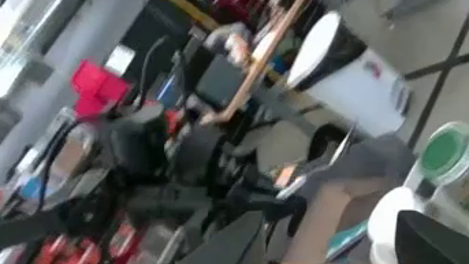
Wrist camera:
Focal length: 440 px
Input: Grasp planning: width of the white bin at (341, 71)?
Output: 37 centimeters.
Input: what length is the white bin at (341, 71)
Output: 63 centimeters.
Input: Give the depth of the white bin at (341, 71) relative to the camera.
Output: 217 centimeters.
